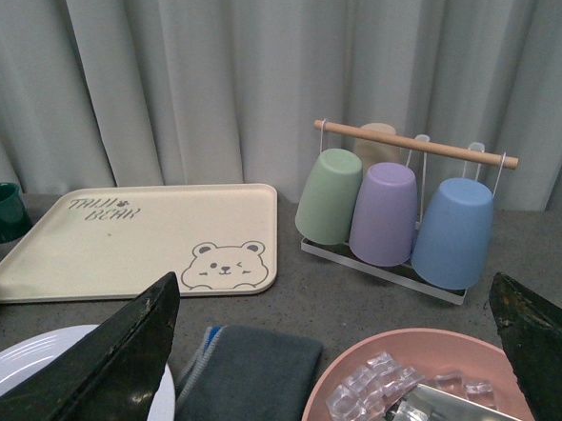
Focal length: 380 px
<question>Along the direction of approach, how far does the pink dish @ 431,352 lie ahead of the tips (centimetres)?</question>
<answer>Approx. 13.6 cm.</answer>
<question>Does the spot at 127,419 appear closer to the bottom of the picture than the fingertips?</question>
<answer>Yes.</answer>
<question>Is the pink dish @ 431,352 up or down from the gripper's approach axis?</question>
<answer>Move down.</answer>
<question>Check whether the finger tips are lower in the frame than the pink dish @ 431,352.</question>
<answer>No.</answer>
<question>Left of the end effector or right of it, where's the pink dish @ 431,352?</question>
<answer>Going by the photo, right.</answer>
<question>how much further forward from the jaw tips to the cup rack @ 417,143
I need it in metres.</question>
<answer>Around 0.363 m forward.</answer>
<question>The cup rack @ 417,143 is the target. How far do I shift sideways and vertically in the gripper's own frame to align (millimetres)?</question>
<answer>Go 141 mm right and 107 mm down.</answer>
